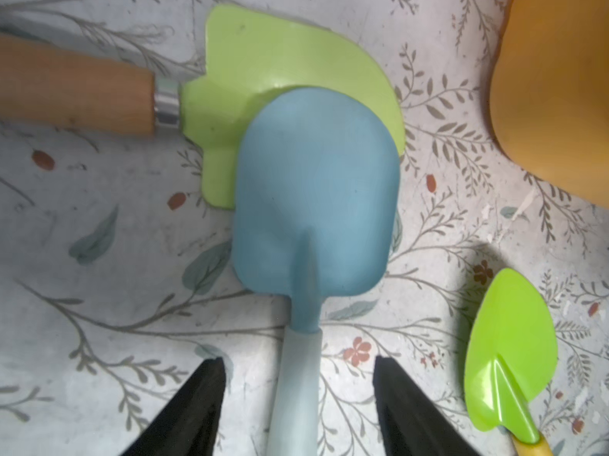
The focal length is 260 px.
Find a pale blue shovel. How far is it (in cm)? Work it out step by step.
Position in the image: (314, 195)
Endpoints: (234, 267), (380, 278)
Size in pixels = √((380 − 234)² + (278 − 267)²) = 146 px
Actual size ≈ 6.8 cm
Distance from the camera = focal length × actual size / size in pixels = 260 × 6.8 / 146 = 12.1 cm
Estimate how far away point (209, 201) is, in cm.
11.0
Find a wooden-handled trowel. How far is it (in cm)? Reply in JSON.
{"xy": [287, 54], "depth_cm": 10.7}
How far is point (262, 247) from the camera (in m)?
0.110
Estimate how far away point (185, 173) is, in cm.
11.1
